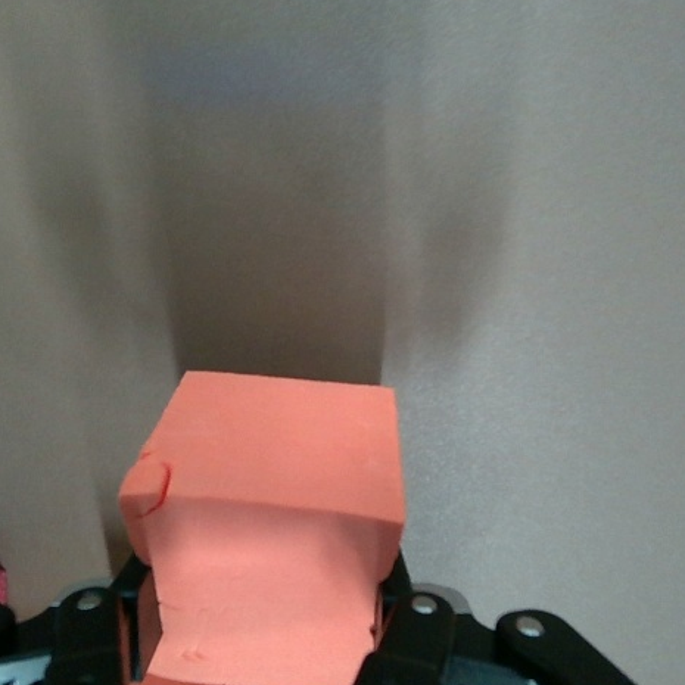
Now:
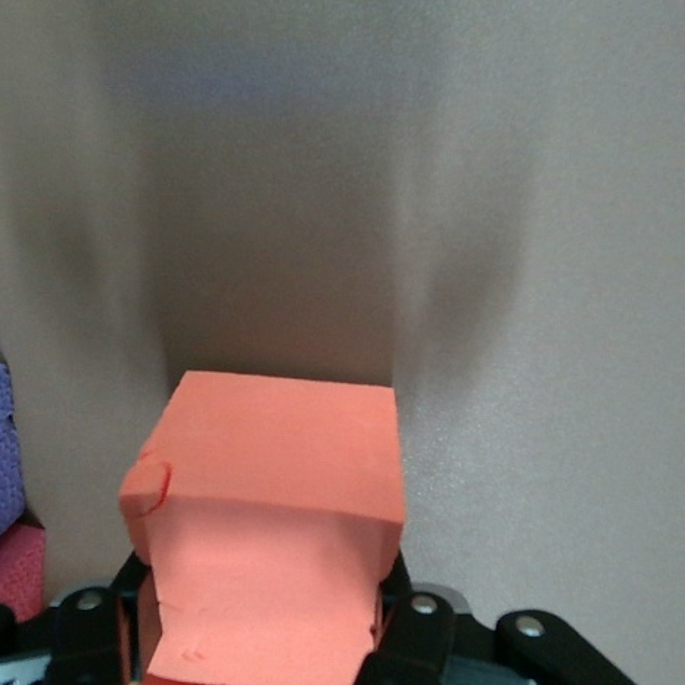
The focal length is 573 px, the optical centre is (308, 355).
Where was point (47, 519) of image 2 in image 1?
[7, 561]
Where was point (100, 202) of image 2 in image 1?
[23, 304]
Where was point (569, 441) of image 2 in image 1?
[432, 484]
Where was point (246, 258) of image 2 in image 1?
[146, 345]
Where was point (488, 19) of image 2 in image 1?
[317, 151]
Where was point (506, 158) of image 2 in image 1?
[346, 258]
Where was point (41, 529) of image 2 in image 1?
[3, 570]
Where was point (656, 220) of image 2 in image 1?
[477, 303]
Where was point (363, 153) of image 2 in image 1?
[230, 259]
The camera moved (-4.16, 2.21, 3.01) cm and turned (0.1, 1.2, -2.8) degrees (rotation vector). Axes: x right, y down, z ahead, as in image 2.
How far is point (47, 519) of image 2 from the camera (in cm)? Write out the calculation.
Same point in image 1: (7, 561)
Lens distortion: small
Corrected for the turn = (7, 561) rotated by (-0.1, -1.2, 2.8) degrees = (-19, 549)
Shift in x = -19 − 47 = -66 px
Pixels from centre = -19 − 308 = -327 px
Depth = (focal length × move right − pixels from centre × move ahead) ÷ shift = (573 × (-4.16) − (-327) × 3.01) ÷ (-66) = (-2383.68 − (-984.27)) ÷ (-66) = -1399.41 ÷ (-66) = 21.2 cm
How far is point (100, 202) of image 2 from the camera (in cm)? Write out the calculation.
Same point in image 1: (23, 304)
Lens distortion: small
Corrected for the turn = (23, 304) rotated by (-0.1, -1.2, 2.8) degrees = (11, 290)
Shift in x = 11 − 100 = -89 px
Pixels from centre = 11 − 308 = -297 px
Depth = (focal length × move right − pixels from centre × move ahead) ÷ shift = (573 × (-4.16) − (-297) × 3.01) ÷ (-89) = (-2383.68 − (-893.97)) ÷ (-89) = -1489.71 ÷ (-89) = 16.7 cm
